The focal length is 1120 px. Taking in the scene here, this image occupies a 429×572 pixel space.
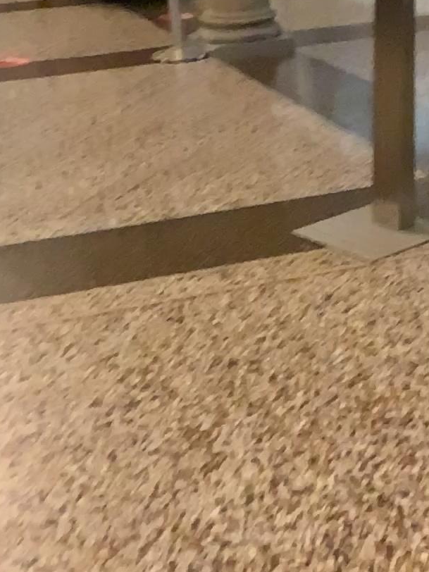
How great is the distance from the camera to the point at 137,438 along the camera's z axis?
8.72 feet

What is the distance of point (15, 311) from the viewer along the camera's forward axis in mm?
3443

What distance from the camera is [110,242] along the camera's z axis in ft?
12.7

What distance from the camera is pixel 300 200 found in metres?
4.11

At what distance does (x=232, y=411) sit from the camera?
276 cm

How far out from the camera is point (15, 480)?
8.26ft

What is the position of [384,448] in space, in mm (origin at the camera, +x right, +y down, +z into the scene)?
(390, 371, 2561)

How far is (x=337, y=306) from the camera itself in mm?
3322

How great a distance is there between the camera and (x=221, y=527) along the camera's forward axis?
7.51 ft

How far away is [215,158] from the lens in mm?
4671
